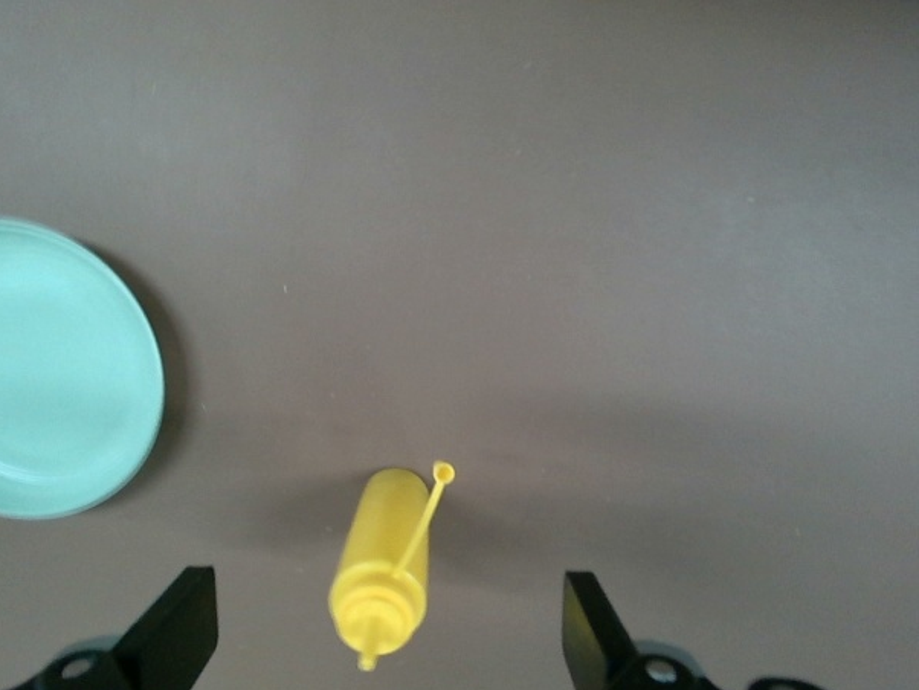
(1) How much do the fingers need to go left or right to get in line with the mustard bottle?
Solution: left 1.1 centimetres
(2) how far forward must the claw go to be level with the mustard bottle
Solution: about 12.2 centimetres
